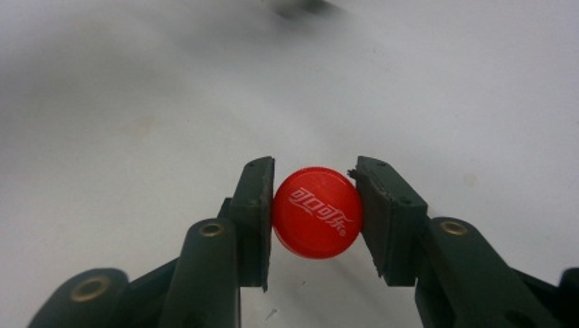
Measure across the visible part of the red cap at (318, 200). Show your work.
Real span ≈ 2.6 cm
Edges: (318, 167), (318, 258)
Apparent span = 258 - 167 = 91 px
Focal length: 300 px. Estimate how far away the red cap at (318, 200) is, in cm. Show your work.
Distance from the camera = focal length · real span / apparent span = 300 · 2.6 / 91 = 8.6 cm
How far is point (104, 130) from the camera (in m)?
0.18
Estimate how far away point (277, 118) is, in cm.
17.2
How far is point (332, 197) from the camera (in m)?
0.08
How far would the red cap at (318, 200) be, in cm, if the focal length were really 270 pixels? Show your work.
Distance from the camera = focal length · real span / apparent span = 270 · 2.6 / 91 = 7.7 cm
